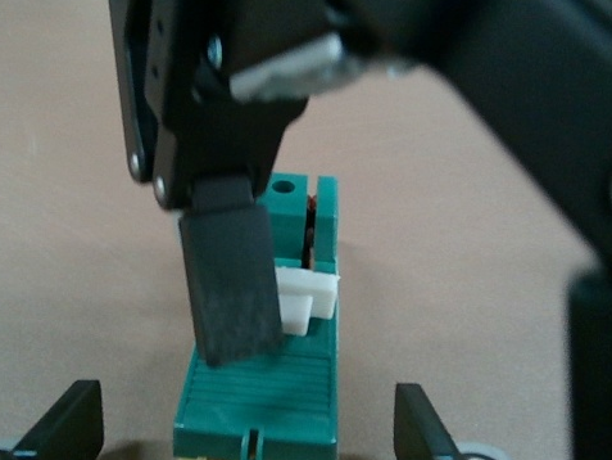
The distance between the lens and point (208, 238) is 12cm.
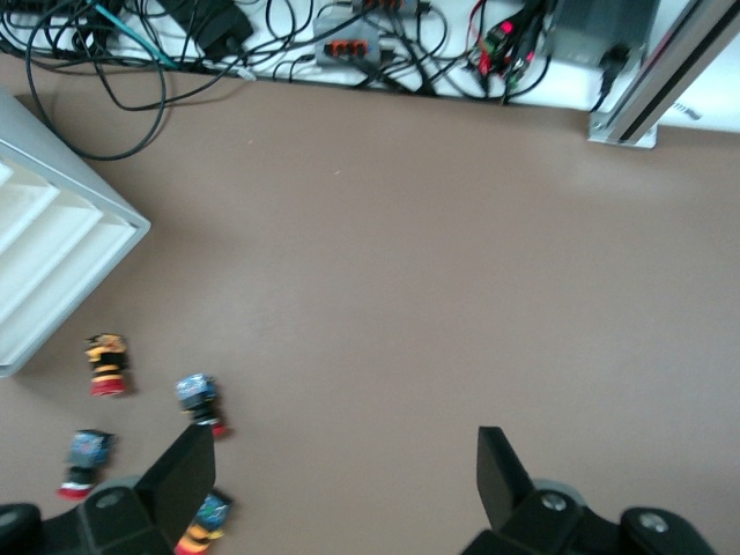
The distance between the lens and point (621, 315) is 53cm.
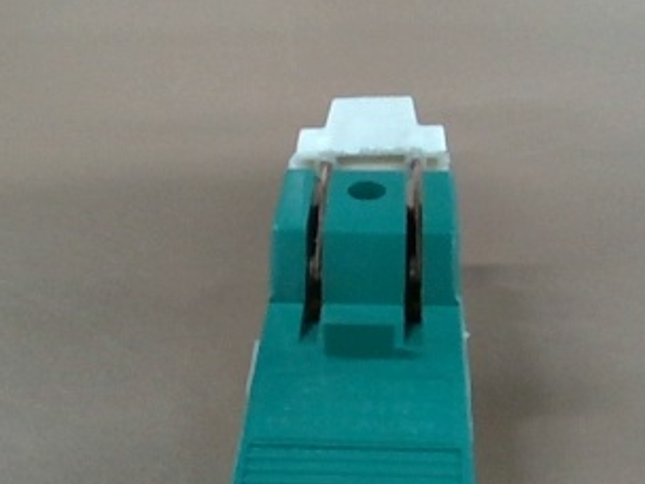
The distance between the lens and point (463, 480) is 14cm.
